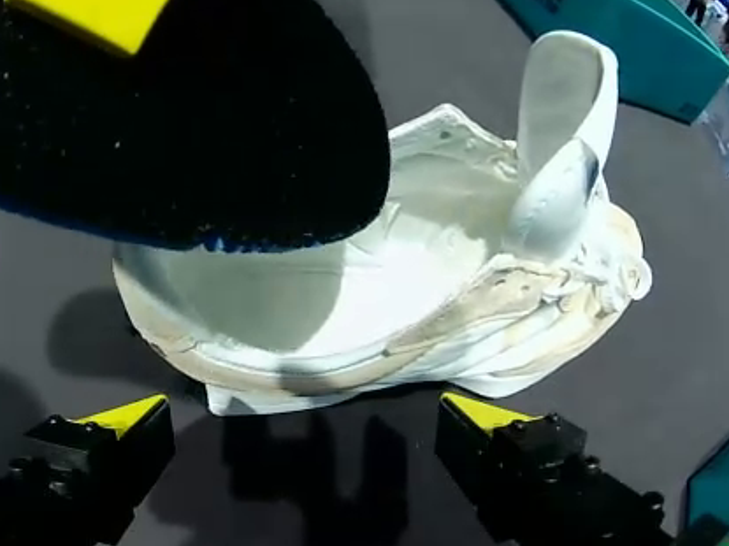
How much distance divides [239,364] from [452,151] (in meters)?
0.11

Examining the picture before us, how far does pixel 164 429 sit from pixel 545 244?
0.414 feet

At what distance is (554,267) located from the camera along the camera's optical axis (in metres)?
0.12

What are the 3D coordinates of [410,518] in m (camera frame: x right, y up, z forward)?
(0.030, -0.131, 0.168)

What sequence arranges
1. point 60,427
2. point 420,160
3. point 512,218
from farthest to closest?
1. point 420,160
2. point 512,218
3. point 60,427

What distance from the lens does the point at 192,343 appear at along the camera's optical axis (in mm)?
101

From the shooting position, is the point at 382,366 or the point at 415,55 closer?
the point at 382,366

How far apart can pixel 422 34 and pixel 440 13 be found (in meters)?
0.07

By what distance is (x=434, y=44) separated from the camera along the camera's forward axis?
33.0 cm

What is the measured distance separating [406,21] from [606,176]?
263 mm

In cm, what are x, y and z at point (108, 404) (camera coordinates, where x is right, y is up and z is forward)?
(-14.5, -7.8, 16.8)

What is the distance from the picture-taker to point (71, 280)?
0.19m

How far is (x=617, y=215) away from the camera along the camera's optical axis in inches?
7.28

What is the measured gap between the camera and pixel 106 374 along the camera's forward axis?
0.17 meters

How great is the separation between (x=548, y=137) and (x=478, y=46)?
0.31m

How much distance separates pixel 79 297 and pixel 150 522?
0.15 metres

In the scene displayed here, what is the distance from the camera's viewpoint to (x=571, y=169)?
0.251ft

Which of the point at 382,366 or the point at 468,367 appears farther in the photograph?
the point at 468,367

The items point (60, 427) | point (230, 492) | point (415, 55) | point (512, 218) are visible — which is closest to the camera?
point (60, 427)

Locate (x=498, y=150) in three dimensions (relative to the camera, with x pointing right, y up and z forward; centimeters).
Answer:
(5.4, 4.8, 13.6)

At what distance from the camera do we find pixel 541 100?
0.11 metres

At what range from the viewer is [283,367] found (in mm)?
112

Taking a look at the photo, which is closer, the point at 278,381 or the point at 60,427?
the point at 60,427
